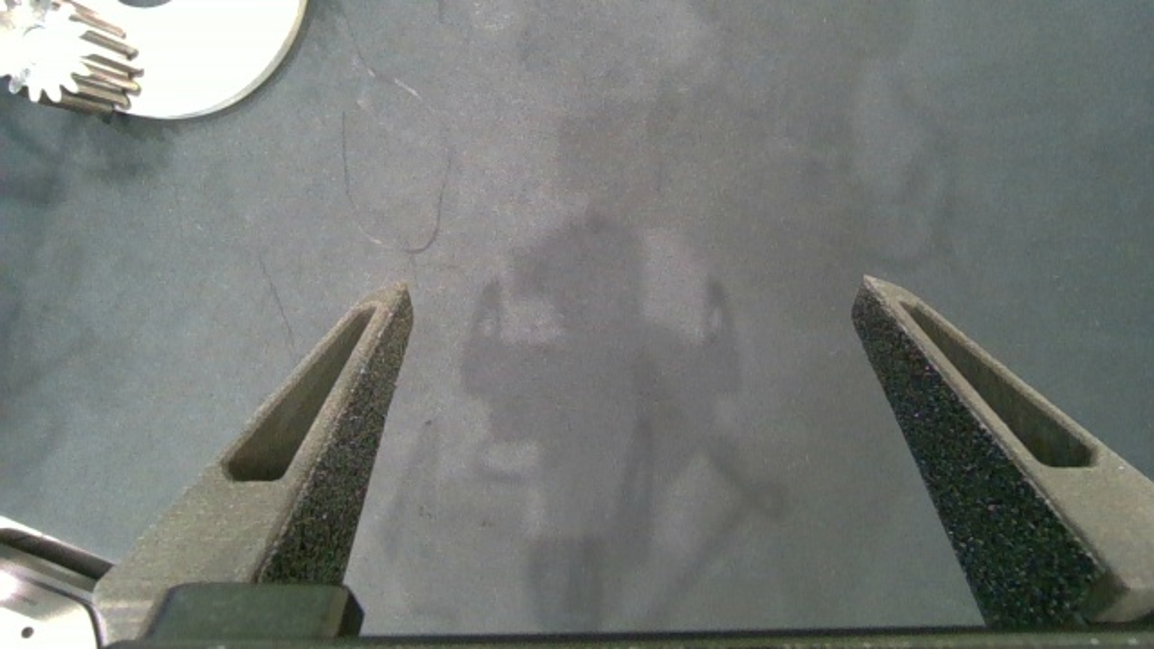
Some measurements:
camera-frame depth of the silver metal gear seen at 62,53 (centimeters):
22.6
